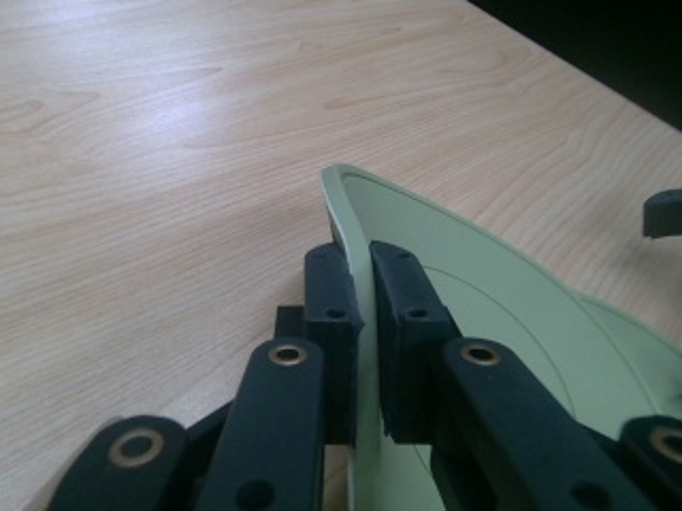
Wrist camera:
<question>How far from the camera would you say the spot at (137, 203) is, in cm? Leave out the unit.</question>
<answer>18.0</answer>
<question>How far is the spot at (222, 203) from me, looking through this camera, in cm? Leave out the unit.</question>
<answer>19.4</answer>
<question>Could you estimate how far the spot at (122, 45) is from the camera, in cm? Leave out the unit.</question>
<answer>24.5</answer>
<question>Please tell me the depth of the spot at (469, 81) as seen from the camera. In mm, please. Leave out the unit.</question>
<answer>339</answer>
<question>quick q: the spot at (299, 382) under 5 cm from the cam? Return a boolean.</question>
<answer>False</answer>
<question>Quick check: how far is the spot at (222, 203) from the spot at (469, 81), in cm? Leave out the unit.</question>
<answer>22.8</answer>
